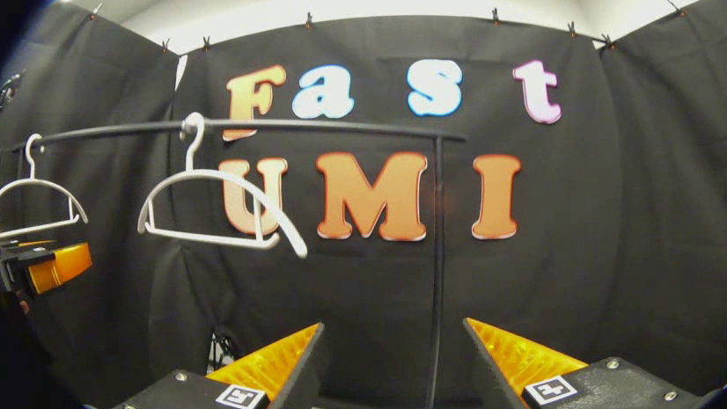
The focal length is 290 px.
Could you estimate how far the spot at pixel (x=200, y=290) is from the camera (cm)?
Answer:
Roughly 113.3 cm
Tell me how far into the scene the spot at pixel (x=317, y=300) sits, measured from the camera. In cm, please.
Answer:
Roughly 100.2 cm
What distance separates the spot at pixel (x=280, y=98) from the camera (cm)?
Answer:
Roughly 102.0 cm
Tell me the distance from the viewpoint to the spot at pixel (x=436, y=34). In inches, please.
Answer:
Roughly 35.5 in
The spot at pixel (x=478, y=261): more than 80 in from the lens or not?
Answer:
No
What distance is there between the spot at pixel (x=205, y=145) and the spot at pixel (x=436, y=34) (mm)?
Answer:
Roughly 1102 mm
